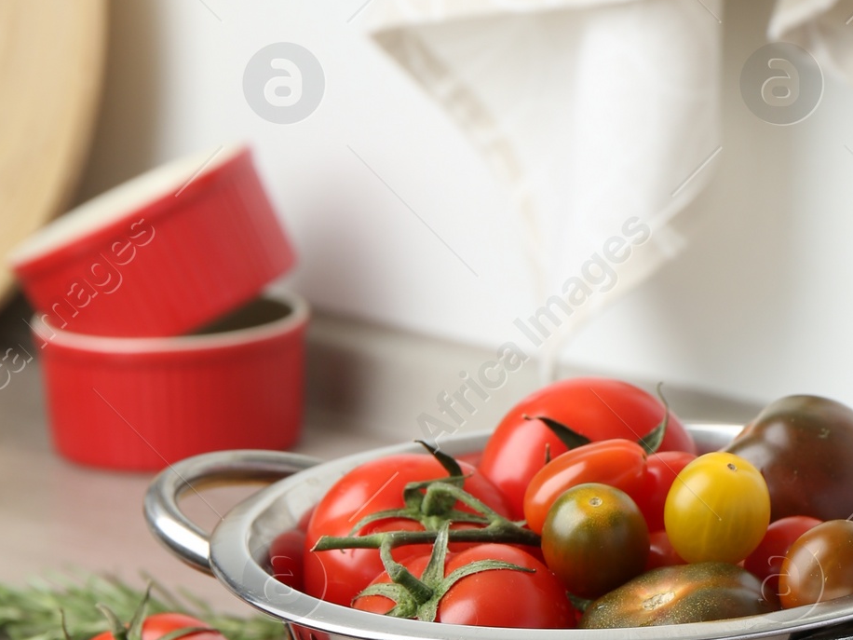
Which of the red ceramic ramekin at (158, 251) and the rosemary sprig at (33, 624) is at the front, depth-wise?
The rosemary sprig is closer.

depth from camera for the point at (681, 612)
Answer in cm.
It's 77.2 cm away.

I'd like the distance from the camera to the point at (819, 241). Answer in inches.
It's 45.0 in away.

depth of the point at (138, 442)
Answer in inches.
Around 49.7 in.

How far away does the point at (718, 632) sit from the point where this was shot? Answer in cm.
It's 75.9 cm away.

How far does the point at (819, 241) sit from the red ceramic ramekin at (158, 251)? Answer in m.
About 0.280 m apart.

